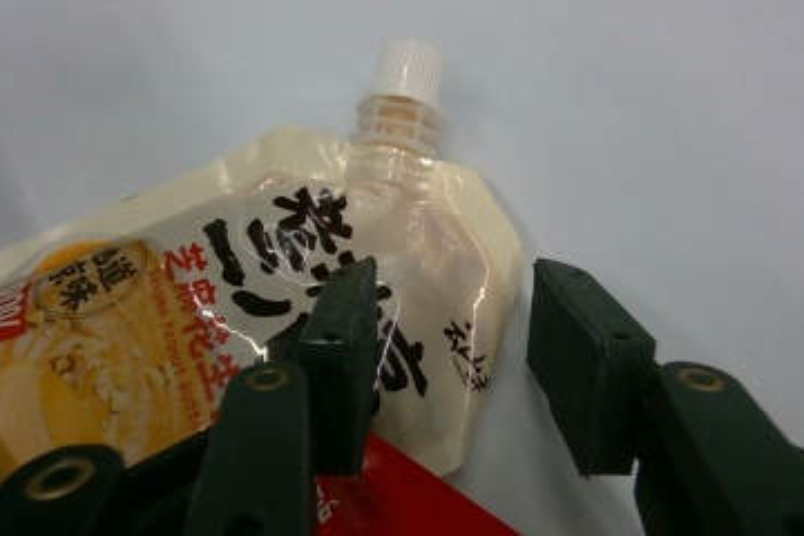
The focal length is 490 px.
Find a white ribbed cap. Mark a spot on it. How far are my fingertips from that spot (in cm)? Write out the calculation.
Where the fingertips would meet: at (452, 295), depth ≈ 11.2 cm
White ribbed cap: at (409, 59), depth ≈ 11.7 cm
Forward = object depth − fingertip depth = 11.7 − 11.2 = 0.5 cm
Right of the fingertips ≈ -1.0 cm
Down from the fingertips ≈ -5.7 cm
Distance = √(forward² + right² + down²) = √(0.5² + (-1.0)² + (-5.7)²) = 5.8 cm
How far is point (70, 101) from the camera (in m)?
0.148
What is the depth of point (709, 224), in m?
0.121
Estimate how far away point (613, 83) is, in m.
0.140
